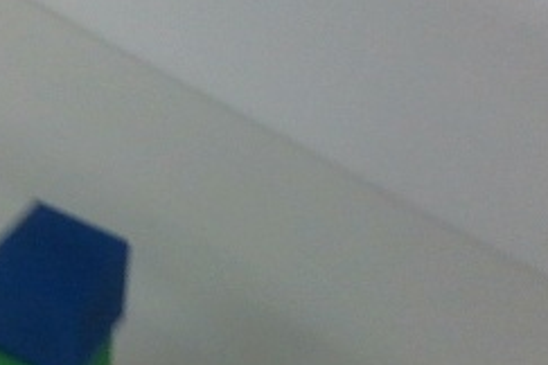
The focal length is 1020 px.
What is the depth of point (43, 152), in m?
0.732
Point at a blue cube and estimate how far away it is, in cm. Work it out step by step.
Pixel: (52, 269)
Opposite edges: (17, 357), (81, 220)
Size in the image = √((81 − 17)² + (357 − 220)²) = 151 px
Actual size ≈ 6.8 cm
Depth = focal length × actual size / size in the image = 1020 × 6.8 / 151 = 45.9 cm
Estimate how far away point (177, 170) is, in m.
0.736
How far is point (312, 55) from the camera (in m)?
0.723
